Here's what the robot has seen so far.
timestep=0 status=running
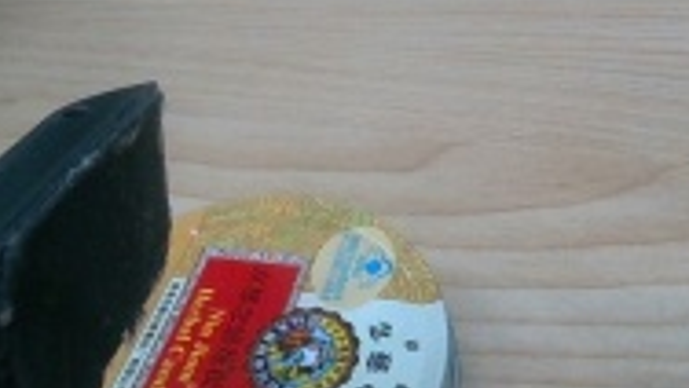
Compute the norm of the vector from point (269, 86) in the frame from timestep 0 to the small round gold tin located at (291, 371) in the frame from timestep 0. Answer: I'd say 4.6 inches.
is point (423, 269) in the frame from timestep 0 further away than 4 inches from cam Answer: Yep.
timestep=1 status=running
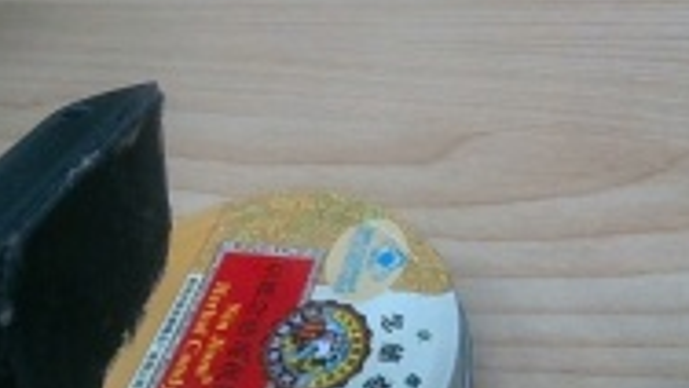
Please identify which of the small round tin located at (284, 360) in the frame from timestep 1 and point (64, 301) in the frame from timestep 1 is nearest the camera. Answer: Point (64, 301) in the frame from timestep 1 is closer to the camera.
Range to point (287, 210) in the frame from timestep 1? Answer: Depth: 6.3 inches.
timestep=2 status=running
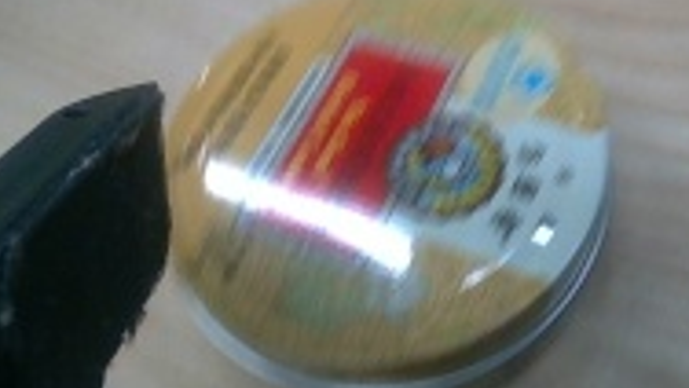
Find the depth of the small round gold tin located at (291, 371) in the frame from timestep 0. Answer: Around 5.2 inches.
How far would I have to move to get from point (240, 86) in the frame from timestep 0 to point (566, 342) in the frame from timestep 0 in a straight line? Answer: Around 4.8 inches.
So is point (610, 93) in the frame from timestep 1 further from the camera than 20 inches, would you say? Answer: Nope.
